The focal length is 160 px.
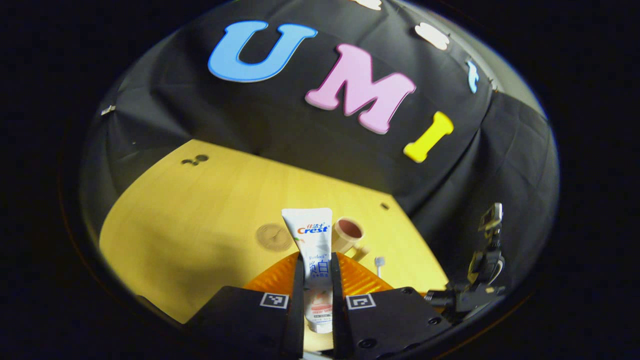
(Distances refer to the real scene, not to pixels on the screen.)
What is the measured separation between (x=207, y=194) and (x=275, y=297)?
437 mm

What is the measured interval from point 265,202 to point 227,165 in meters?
0.244

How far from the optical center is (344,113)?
1.714 ft

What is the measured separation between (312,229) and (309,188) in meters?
0.520

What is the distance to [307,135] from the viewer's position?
579 millimetres

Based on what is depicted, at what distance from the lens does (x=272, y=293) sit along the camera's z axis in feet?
0.236

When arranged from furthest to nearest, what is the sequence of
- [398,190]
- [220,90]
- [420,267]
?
[398,190], [420,267], [220,90]

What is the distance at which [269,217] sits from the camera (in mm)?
425

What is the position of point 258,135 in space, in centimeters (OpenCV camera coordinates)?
(-23.7, -21.4, 55.7)

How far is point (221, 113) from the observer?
18.02 inches

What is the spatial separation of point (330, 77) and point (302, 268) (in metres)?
0.575

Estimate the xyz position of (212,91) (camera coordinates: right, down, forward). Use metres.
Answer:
(-0.387, -0.381, 0.381)

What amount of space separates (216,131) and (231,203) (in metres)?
0.357

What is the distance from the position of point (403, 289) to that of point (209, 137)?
737mm

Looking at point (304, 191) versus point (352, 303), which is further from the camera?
point (304, 191)

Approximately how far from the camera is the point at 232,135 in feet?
1.758

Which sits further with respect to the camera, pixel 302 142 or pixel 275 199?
pixel 302 142

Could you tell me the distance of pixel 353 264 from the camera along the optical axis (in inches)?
4.48

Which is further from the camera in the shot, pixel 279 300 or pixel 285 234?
pixel 285 234

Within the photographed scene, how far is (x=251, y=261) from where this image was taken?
0.948 ft

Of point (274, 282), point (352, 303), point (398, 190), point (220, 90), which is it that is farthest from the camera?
point (398, 190)

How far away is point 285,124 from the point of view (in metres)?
0.538

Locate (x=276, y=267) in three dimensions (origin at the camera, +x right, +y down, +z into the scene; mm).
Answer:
(-34, 73, 106)
